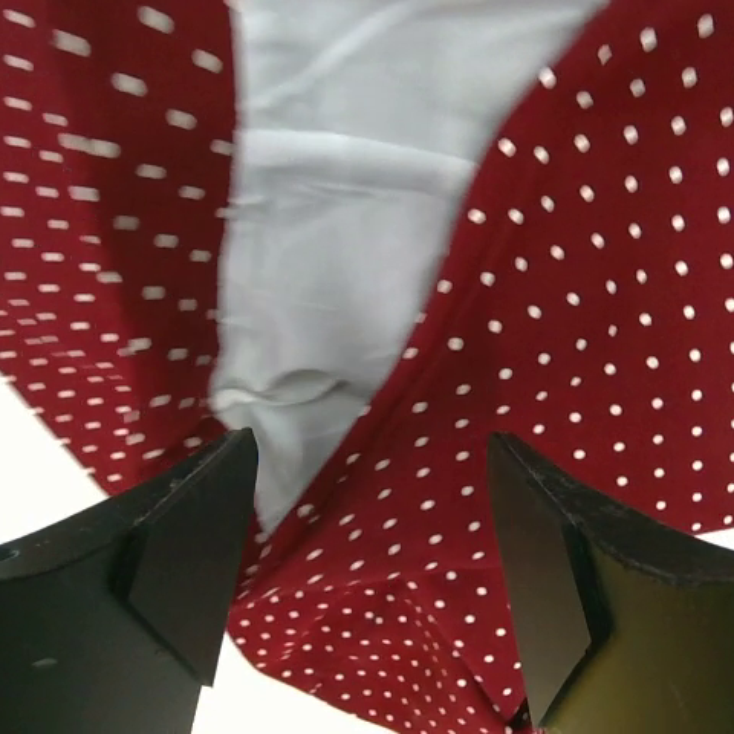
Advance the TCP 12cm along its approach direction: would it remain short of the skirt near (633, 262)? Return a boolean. False
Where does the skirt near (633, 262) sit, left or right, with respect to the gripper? My answer: right.
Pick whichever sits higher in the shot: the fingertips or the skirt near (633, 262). In the shot, the skirt near (633, 262) appears higher than the fingertips.
